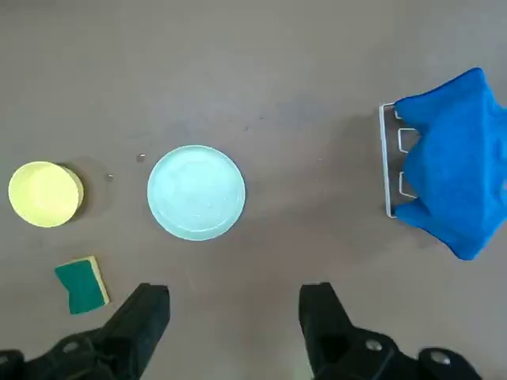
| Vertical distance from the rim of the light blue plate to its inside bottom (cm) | 1.4 |
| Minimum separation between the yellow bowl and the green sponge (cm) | 7.4 |
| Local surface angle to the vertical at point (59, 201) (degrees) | 89 |
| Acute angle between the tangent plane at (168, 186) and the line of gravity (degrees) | 83 |
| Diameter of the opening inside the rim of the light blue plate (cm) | 17.1 |
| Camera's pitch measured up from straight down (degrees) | 10 |
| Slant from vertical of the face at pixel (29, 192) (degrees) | 30 |
